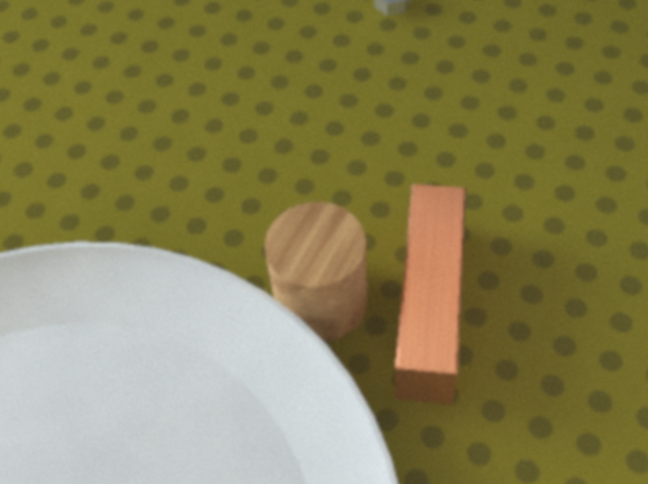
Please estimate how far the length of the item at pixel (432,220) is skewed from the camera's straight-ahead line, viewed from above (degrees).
11

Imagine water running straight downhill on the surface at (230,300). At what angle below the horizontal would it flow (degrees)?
31

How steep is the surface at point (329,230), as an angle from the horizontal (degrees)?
0

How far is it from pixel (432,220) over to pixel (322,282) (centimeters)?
4.4

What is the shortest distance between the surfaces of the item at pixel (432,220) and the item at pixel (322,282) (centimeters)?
1.1

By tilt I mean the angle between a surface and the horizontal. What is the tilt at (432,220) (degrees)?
0

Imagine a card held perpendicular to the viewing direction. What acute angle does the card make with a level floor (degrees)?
33

